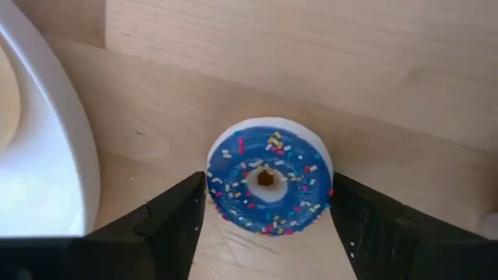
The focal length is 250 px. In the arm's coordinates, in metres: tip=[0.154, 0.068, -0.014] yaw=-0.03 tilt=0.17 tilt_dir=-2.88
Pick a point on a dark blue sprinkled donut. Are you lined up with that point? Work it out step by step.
Dark blue sprinkled donut: pixel (268, 176)
Spot straight below the gripper: (273, 182)
Gap right in the picture ≈ -0.001 m
Gap up in the picture ≈ 0.009 m
Picture right, in the arm's axes = (cos(yaw), sin(yaw)) = (cos(-0.03), sin(-0.03)) = (1.000, -0.030)
Picture up, in the arm's axes = (-sin(yaw), cos(yaw)) = (0.030, 1.000)
Move = gap right × picture right + gap up × picture up = -0.001 × (1.000, -0.030) + 0.009 × (0.030, 1.000) = (-0.001, 0.009) m
Target = tip + move = (0.154, 0.068) + (-0.001, 0.009) = (0.153, 0.077) m
Length of the move = √((-0.001)² + 0.009²) = 0.009 m
Lined up (within 0.02 m)? 0.009 < 0.02, so yes
